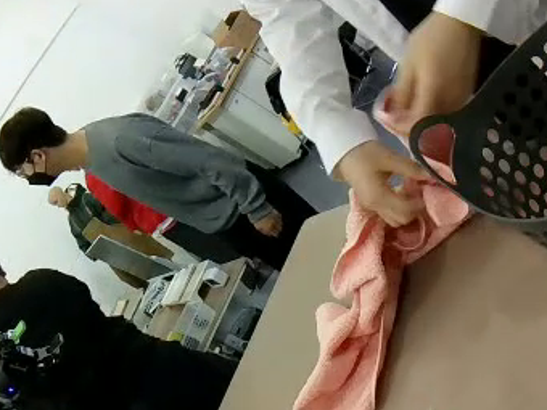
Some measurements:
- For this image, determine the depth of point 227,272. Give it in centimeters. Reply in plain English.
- From the viewpoint of this photo, point 227,272 is 222.9 centimeters away.
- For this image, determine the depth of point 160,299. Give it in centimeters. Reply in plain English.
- From the viewpoint of this photo, point 160,299 is 322.5 centimeters away.
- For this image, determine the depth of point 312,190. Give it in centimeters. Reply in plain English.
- From the viewpoint of this photo, point 312,190 is 408.4 centimeters away.
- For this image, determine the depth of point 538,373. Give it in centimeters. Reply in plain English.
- From the viewpoint of this photo, point 538,373 is 54.0 centimeters away.
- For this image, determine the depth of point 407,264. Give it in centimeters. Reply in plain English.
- From the viewpoint of this photo, point 407,264 is 87.9 centimeters away.
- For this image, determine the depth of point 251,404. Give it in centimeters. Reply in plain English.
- From the viewpoint of this photo, point 251,404 is 108.3 centimeters away.
